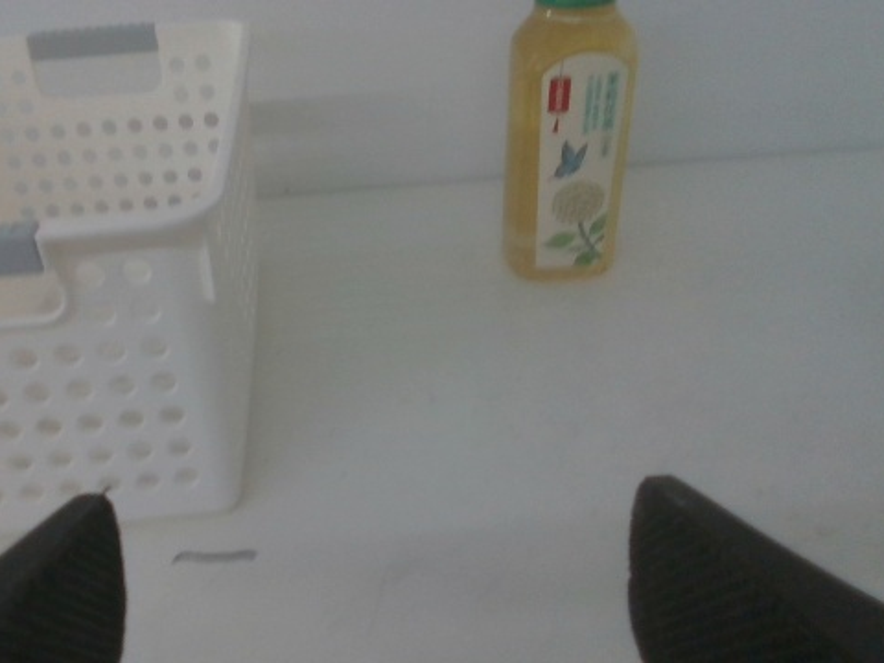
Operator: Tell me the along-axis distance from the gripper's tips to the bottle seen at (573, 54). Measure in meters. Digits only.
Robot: 0.326
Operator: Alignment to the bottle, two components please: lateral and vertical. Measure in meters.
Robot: 0.105 right, 0.053 up
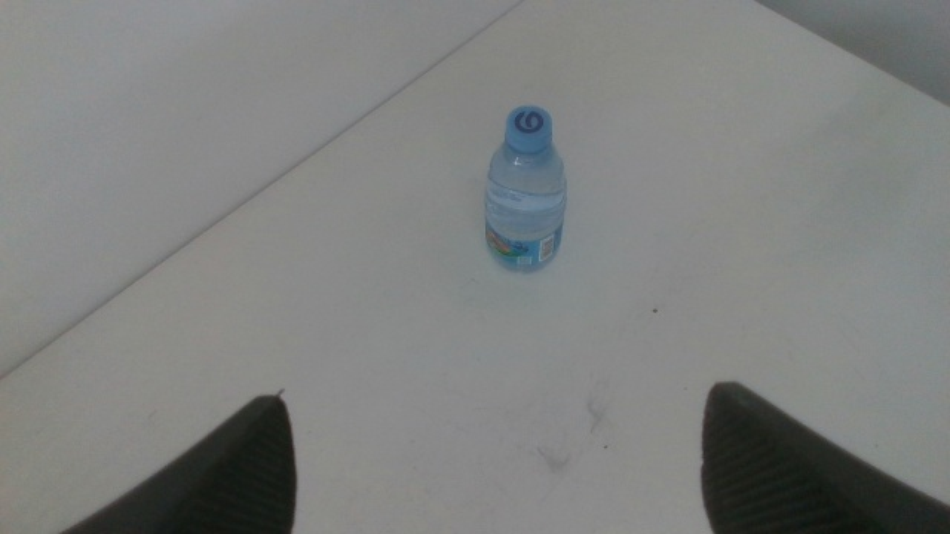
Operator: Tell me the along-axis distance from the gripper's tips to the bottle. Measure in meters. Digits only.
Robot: 0.374
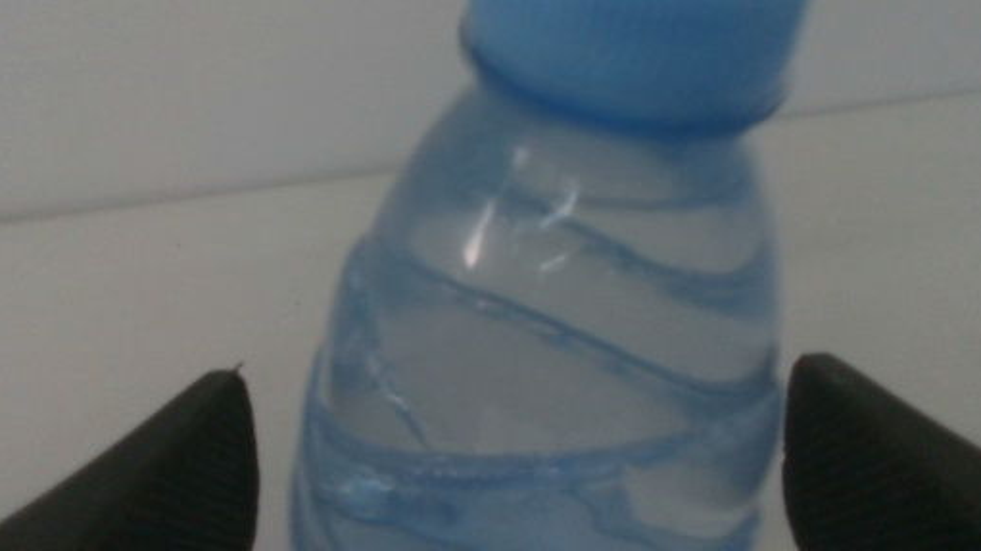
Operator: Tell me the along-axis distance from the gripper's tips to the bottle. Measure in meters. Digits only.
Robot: 0.249
